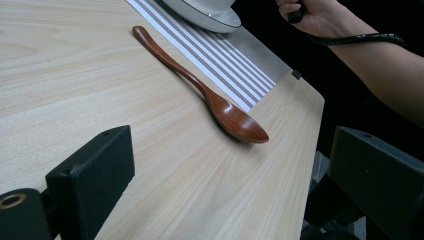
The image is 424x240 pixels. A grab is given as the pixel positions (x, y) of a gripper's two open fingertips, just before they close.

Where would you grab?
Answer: [[185, 97], [207, 84]]

